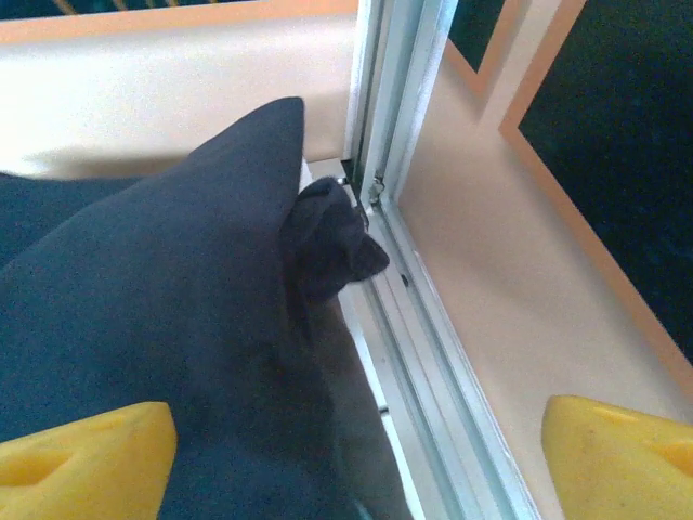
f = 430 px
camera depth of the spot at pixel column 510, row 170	8.4 in
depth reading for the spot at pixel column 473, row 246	10.1 in
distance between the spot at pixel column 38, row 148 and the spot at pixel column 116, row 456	10.6 in
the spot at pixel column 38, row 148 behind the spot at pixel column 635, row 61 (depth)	4.8 in
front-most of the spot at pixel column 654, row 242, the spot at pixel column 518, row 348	The spot at pixel column 654, row 242
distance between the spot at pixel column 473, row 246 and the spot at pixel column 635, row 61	5.0 in
